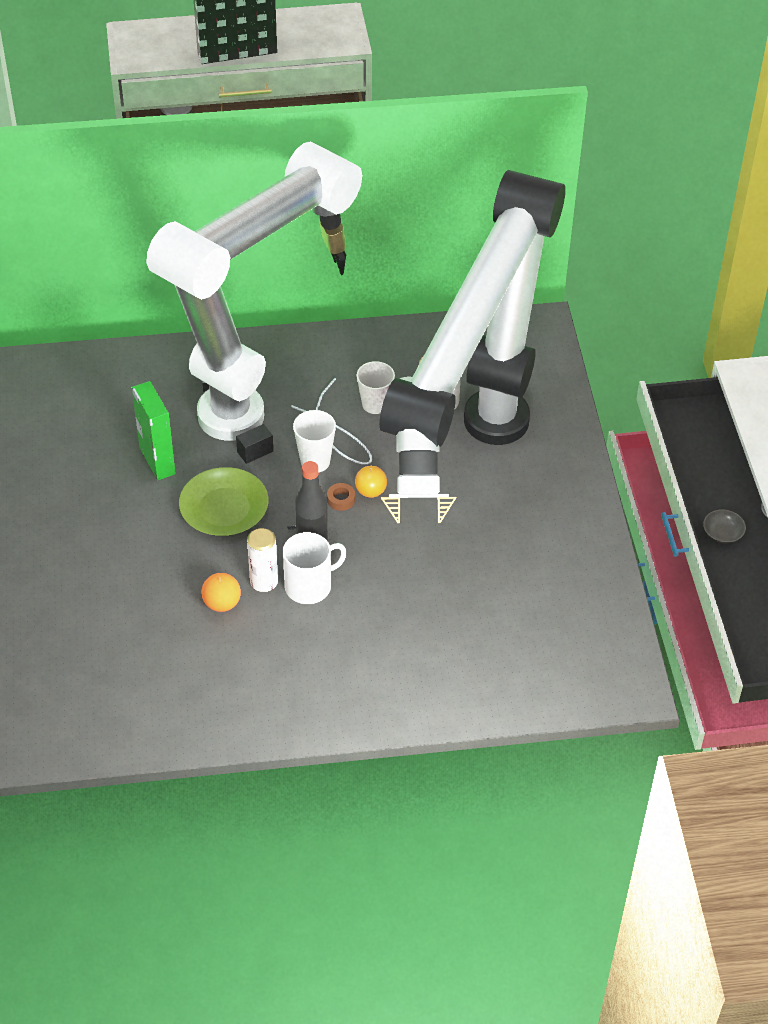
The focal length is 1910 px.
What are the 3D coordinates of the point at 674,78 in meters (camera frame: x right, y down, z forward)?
(0.870, -1.299, 5.712)

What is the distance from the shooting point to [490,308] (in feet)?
11.44

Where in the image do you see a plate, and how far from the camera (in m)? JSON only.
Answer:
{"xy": [223, 501], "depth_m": 3.746}

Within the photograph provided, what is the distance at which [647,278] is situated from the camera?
5.16 metres

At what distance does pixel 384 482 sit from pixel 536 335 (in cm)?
55.6

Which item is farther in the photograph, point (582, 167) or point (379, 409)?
point (582, 167)

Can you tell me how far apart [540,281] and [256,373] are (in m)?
0.75

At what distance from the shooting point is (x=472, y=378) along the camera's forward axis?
147.65 inches

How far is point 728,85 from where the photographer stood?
5.69 m

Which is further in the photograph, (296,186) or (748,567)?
(748,567)

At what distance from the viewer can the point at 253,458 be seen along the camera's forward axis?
3.81 meters

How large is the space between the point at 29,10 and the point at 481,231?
2459 mm

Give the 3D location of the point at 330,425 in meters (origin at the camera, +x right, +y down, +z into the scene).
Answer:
(-0.106, -0.171, 3.766)

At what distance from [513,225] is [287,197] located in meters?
0.43

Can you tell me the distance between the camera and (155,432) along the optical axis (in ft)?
12.07

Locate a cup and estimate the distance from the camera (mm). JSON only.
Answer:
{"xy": [315, 437], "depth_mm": 3811}

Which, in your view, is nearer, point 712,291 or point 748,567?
point 748,567

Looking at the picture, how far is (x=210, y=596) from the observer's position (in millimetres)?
3535

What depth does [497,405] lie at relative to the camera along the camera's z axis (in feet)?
12.47
